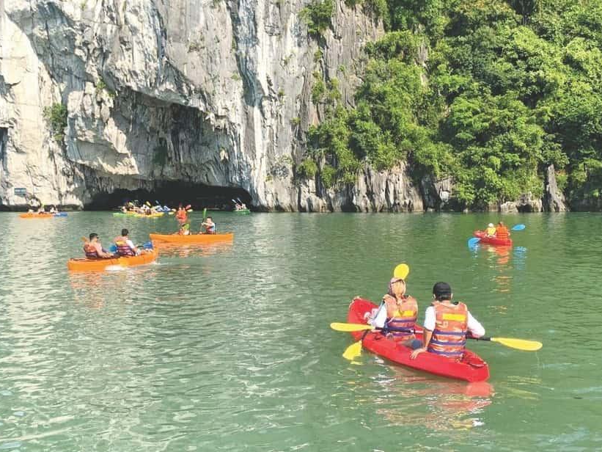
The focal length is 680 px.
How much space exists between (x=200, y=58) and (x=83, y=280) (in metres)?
37.7

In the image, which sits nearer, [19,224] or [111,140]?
[19,224]

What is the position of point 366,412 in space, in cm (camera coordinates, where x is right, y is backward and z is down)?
(93, -953, 262)

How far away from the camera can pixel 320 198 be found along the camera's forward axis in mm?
56461

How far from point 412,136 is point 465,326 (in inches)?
1796

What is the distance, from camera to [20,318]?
15.6m

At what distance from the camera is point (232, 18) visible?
187ft

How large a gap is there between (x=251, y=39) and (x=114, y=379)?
4863 centimetres

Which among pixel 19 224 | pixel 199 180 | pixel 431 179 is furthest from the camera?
pixel 199 180

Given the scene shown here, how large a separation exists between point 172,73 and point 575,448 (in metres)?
51.0

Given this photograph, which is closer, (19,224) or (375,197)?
(19,224)

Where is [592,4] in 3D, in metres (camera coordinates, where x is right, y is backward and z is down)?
(25.39, -59.60, -19.35)

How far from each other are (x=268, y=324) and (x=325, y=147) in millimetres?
42166

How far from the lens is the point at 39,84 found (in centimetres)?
6234

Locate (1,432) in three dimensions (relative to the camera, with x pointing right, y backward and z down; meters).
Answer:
(-3.97, -8.87, 2.74)

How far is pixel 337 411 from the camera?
9585 mm

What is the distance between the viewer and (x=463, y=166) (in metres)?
54.0

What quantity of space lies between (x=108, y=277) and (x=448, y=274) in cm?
1091

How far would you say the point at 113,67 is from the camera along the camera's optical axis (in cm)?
5602

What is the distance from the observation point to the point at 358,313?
1444cm

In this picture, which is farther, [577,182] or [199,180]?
[199,180]

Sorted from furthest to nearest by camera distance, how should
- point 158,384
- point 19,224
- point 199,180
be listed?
1. point 199,180
2. point 19,224
3. point 158,384

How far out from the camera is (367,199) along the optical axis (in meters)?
55.4
